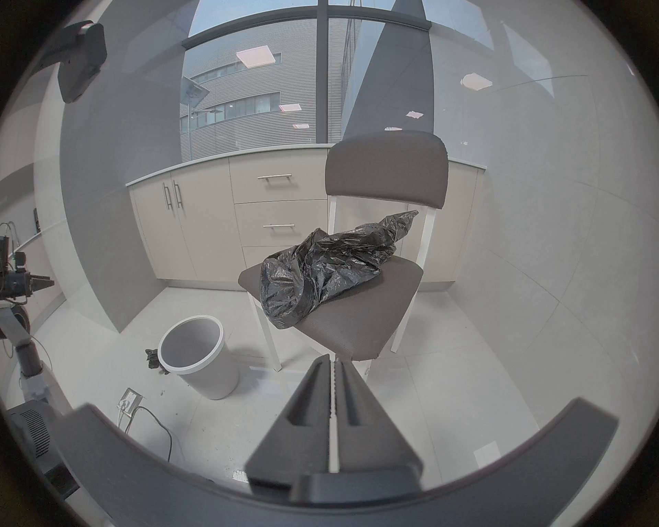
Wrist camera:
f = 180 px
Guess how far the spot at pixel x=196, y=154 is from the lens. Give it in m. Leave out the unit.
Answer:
1.085
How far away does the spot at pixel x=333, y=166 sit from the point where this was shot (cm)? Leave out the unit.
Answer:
55.4
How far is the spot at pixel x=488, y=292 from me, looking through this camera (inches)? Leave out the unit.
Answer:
27.4
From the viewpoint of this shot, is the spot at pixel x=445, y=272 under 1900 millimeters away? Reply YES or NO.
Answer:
YES.
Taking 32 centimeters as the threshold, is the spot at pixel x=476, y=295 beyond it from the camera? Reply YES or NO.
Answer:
YES.
